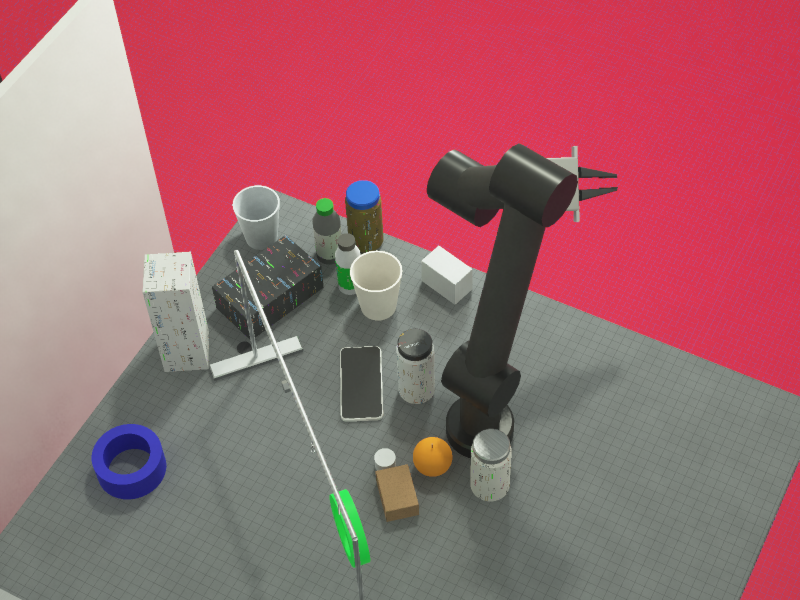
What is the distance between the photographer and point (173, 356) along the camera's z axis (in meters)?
2.528

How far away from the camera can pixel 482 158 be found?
3784 mm

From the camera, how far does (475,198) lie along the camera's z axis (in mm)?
2206

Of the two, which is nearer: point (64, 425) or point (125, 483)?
point (125, 483)

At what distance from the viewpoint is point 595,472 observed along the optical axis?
2423mm

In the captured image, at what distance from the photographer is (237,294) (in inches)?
101.51

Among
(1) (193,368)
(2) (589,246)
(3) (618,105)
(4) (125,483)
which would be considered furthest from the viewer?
(3) (618,105)

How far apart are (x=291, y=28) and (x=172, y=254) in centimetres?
179.0

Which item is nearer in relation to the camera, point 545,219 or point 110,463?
point 545,219

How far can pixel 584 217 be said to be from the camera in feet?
12.005

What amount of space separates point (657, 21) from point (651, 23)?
0.060 ft

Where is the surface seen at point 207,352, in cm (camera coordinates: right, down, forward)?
(-32.9, 9.0, 256.8)

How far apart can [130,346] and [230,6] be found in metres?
1.336

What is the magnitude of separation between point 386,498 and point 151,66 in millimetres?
2001

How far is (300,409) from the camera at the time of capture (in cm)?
215.4

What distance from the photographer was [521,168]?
2078 millimetres

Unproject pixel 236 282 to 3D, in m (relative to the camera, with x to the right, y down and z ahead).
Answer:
(-0.282, -0.030, 2.594)
